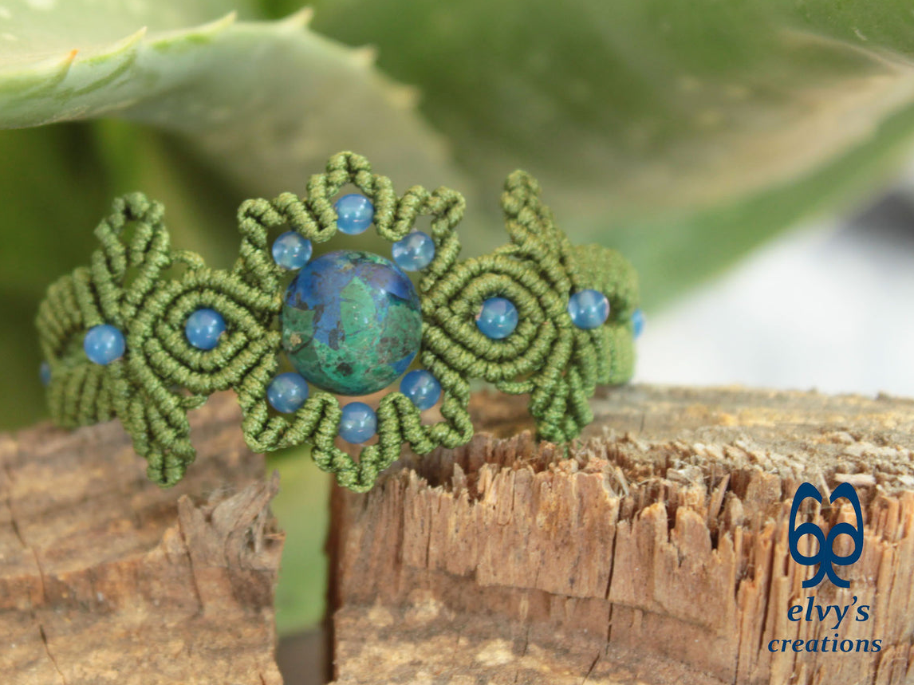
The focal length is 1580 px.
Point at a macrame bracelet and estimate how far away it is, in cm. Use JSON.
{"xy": [336, 323], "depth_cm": 13.3}
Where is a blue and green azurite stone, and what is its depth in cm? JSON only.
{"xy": [351, 322], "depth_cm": 13.3}
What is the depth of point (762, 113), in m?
0.148
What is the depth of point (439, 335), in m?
0.136
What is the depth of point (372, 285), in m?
0.134
